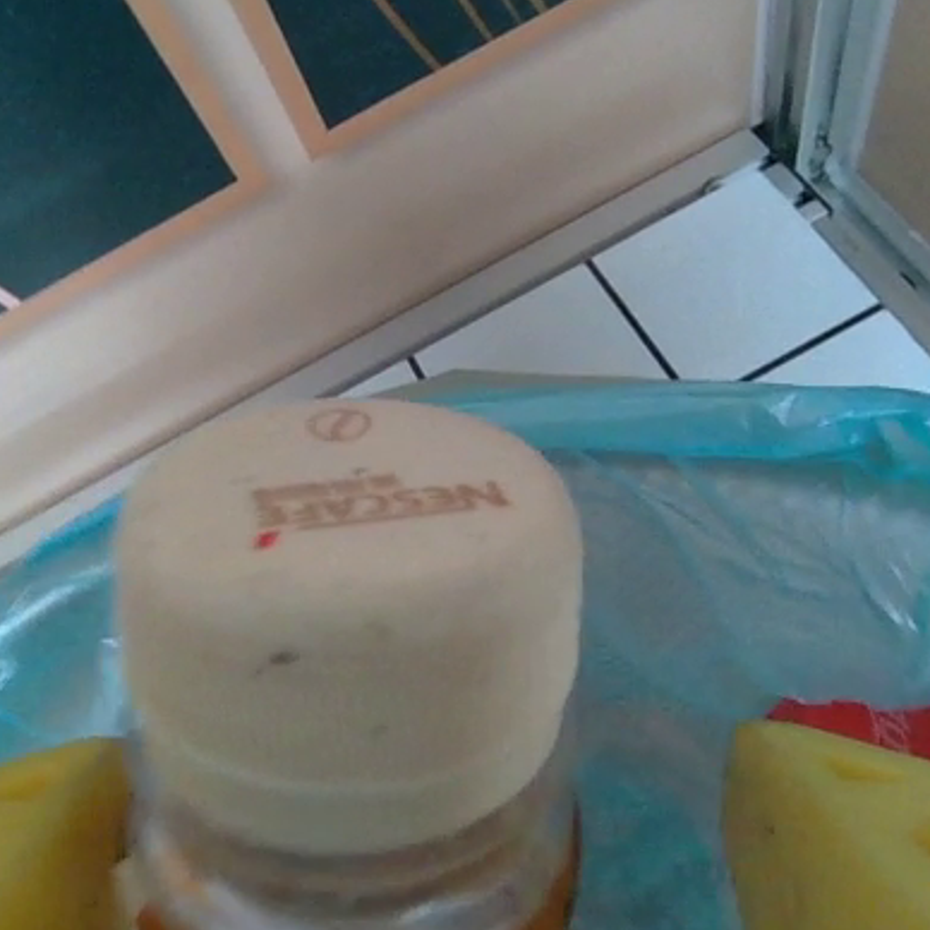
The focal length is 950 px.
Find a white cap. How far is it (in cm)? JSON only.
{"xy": [348, 576], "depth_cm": 6.2}
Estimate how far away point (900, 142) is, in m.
0.46
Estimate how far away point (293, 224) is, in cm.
42.8
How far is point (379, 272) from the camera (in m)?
0.48
